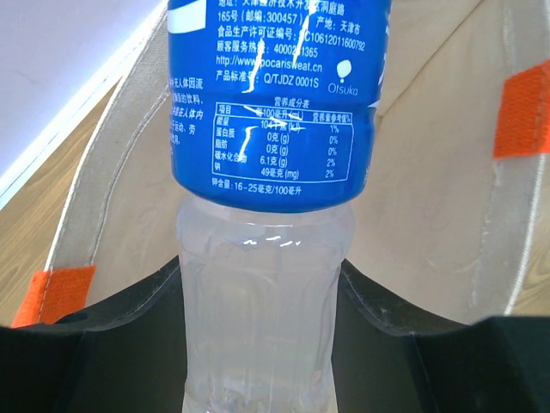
Input: checking depth order, the surface at 362,320 or the surface at 329,287 nearer the camera?
Output: The surface at 362,320
Input: The surface at 266,169 further away than the surface at 92,151? Answer yes or no.
Output: No
Input: Estimate the camera's range to the surface at 125,87.
Output: 15.0 cm
Input: Is the surface at 494,250 more distant from the camera than 20 cm? Answer yes or no.
Output: No
Input: Find the depth of the surface at 355,104.
Output: 8.1 cm
